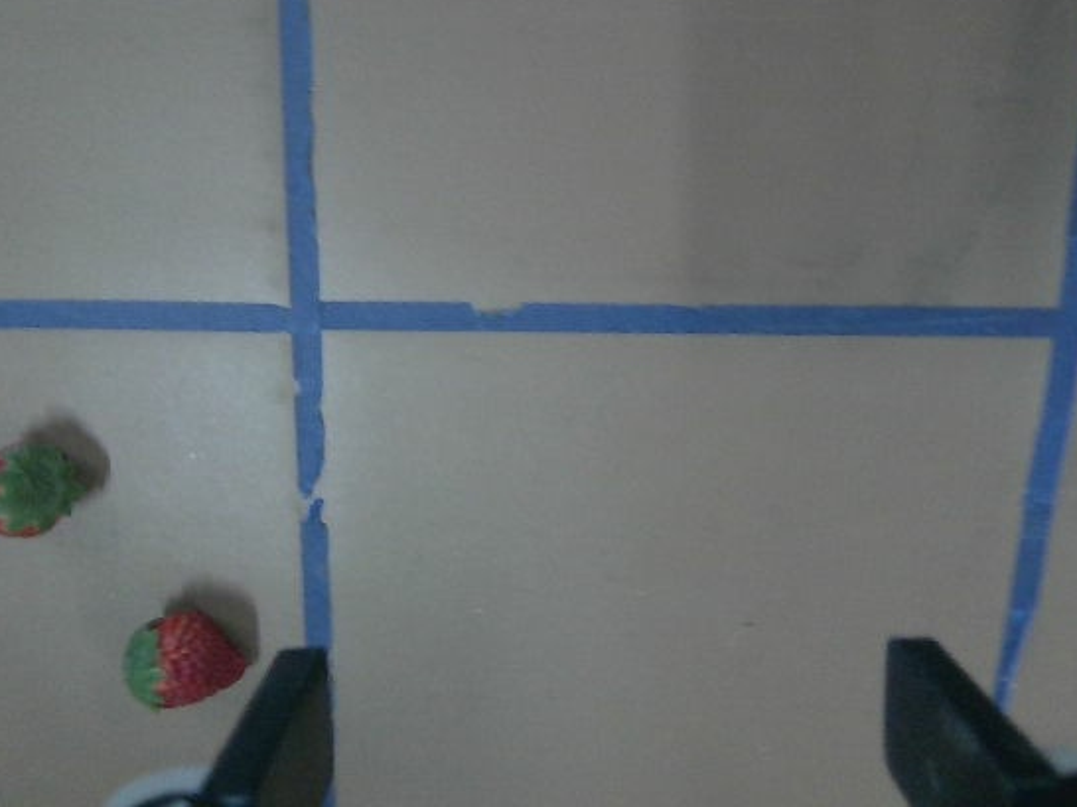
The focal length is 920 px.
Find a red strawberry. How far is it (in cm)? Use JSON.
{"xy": [180, 660], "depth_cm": 30.5}
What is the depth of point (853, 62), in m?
0.272
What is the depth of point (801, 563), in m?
0.310
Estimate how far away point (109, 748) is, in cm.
33.9
